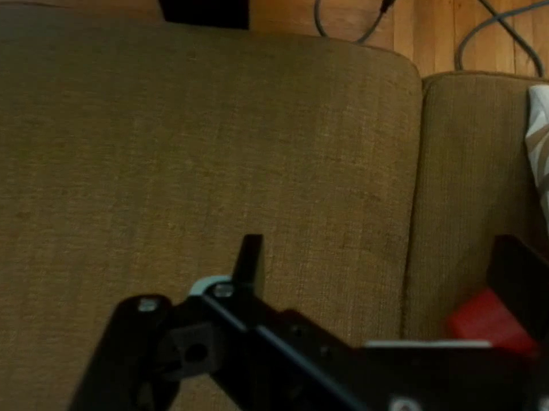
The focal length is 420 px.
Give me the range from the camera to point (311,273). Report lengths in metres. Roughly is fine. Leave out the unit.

0.45

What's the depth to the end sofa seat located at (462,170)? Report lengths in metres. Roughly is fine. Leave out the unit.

0.48

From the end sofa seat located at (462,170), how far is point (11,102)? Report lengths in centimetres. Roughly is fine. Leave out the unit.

50

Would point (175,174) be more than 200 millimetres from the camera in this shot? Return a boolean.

true

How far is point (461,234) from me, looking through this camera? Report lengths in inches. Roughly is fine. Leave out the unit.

18

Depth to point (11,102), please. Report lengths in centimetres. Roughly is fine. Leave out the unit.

46

